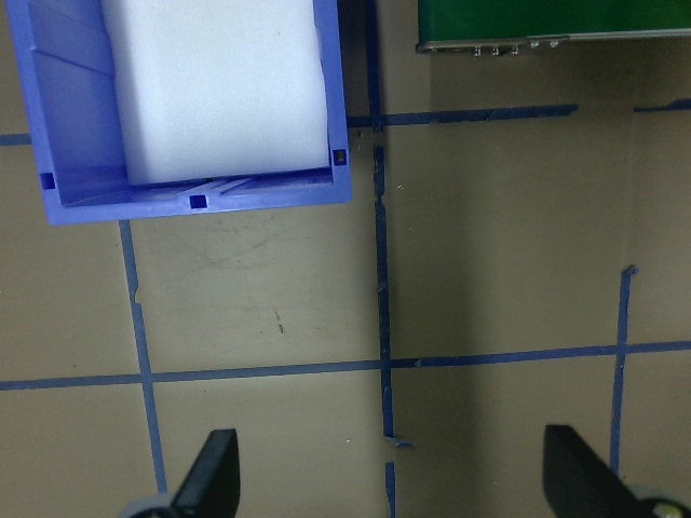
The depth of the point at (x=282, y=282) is 48.6 centimetres.
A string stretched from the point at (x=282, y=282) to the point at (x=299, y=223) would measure 6.0 centimetres.
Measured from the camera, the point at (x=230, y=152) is 43.6 centimetres away.
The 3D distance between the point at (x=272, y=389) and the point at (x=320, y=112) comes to 27.7 centimetres.
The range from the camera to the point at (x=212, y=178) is 44.1 centimetres.
